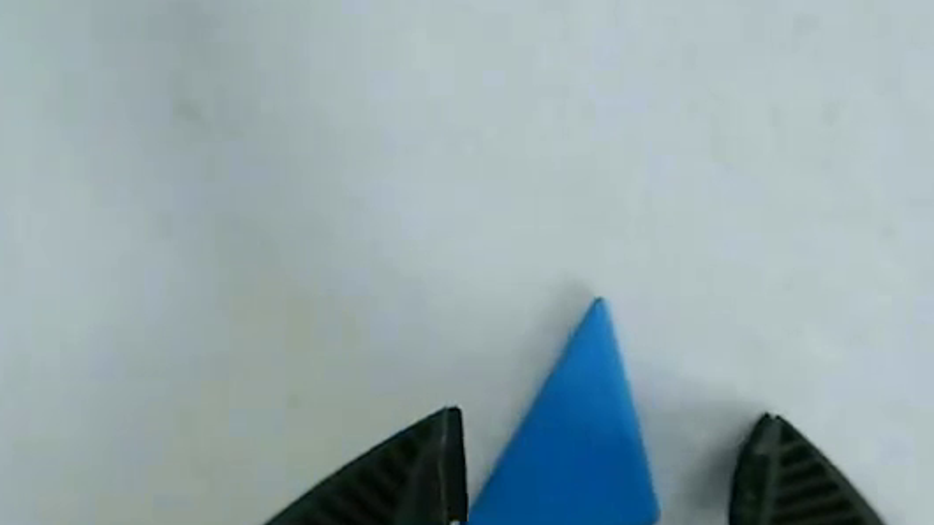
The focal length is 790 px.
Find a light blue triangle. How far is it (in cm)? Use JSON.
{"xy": [563, 465], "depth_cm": 13.5}
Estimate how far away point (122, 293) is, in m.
0.160
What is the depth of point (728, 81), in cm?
13.3
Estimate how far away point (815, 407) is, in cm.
13.1
